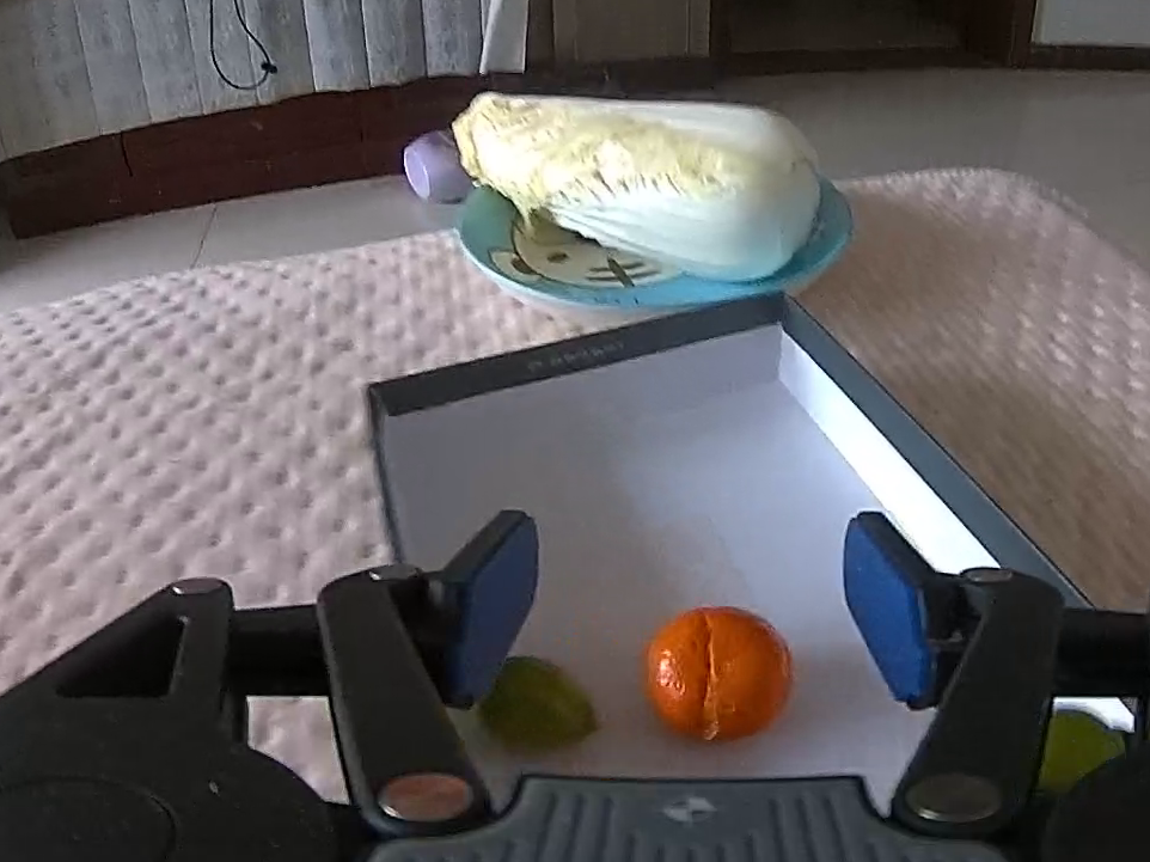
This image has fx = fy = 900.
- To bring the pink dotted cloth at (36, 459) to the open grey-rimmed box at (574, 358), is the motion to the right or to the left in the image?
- right
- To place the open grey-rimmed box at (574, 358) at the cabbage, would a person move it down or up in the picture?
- up
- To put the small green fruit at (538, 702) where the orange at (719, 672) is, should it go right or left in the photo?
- right
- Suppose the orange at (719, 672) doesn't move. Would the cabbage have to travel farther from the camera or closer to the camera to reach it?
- closer
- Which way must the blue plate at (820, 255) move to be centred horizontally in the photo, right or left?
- left
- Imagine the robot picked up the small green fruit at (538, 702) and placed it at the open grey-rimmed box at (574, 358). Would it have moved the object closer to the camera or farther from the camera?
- farther
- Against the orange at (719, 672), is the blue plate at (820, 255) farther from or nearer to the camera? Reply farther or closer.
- farther
